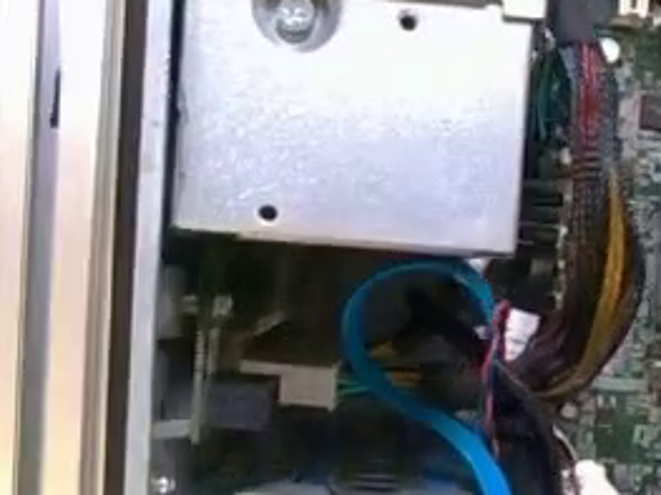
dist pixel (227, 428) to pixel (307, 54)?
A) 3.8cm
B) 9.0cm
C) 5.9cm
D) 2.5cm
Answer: B
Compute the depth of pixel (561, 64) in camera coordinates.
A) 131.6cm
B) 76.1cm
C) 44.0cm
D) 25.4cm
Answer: D
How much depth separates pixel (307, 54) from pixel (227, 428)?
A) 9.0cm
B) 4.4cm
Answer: B
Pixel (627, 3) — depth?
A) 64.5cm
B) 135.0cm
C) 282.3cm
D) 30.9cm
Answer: D
